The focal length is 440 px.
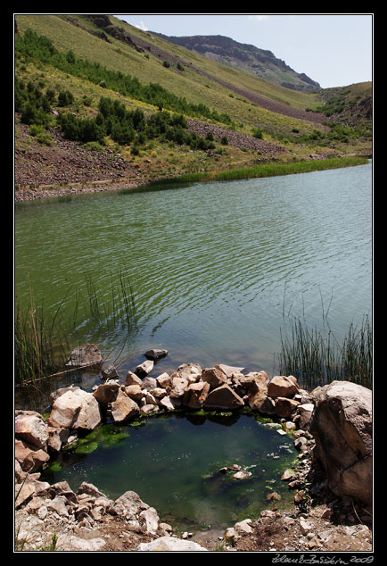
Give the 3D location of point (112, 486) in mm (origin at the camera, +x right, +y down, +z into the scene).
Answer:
(-1105, 2789, 6051)

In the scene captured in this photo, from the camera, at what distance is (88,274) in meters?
16.2

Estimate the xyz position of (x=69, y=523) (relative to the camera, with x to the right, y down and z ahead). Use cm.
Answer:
(-135, 261, 479)

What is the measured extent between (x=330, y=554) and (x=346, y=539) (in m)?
0.47

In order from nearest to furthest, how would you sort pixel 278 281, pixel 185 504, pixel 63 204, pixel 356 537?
pixel 356 537 → pixel 185 504 → pixel 278 281 → pixel 63 204

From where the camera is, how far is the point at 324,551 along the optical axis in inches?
158

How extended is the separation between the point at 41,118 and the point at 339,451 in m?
55.2

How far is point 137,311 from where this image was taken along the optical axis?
1256 centimetres

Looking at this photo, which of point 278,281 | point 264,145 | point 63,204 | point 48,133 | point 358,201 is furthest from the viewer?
point 264,145

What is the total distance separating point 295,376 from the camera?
857 centimetres

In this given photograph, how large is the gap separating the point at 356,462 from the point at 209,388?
356cm

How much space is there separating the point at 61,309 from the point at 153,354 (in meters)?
4.36

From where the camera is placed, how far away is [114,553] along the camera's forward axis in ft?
10.5

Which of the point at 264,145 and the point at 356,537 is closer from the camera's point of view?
the point at 356,537

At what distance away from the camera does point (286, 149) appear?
66.4m

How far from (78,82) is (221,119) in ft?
81.1

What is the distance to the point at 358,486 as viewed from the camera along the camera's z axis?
4652 mm

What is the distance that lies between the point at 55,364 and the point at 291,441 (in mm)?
5399

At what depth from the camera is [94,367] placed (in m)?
9.54

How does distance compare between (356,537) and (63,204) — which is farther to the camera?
(63,204)

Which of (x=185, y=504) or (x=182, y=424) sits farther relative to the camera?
(x=182, y=424)

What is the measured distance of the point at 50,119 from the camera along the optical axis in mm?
53688

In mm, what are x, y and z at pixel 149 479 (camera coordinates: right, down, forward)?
(-614, 2733, 6145)
